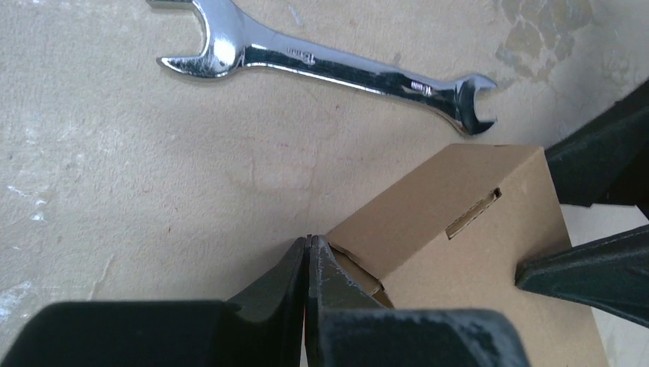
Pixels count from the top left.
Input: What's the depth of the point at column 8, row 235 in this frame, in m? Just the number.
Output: 0.11
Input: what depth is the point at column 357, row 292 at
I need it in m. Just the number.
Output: 0.09
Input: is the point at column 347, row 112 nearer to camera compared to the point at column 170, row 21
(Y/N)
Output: N
